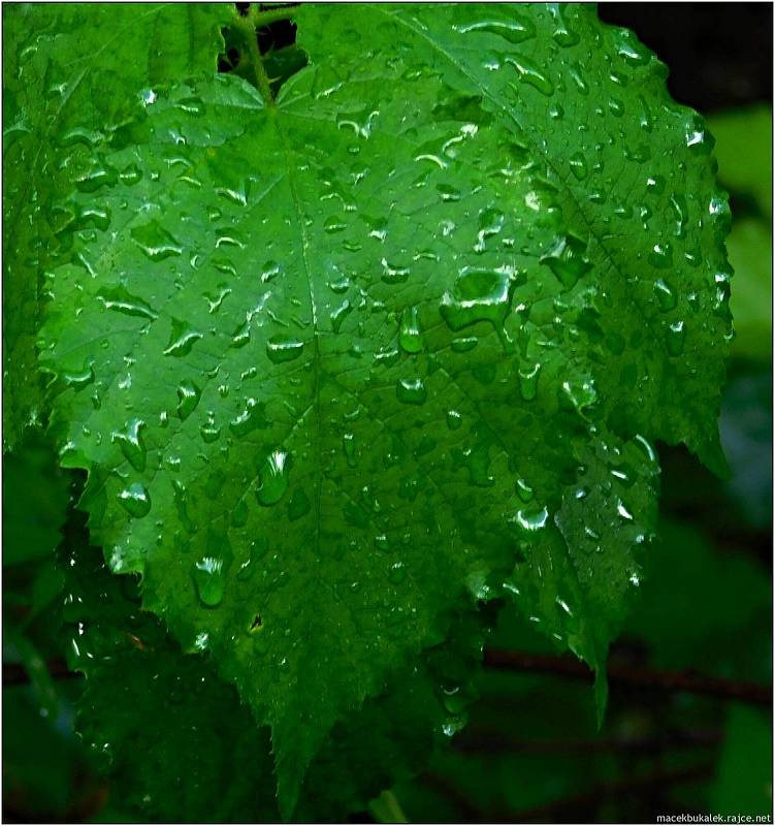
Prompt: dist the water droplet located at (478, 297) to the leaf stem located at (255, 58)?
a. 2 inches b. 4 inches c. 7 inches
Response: a

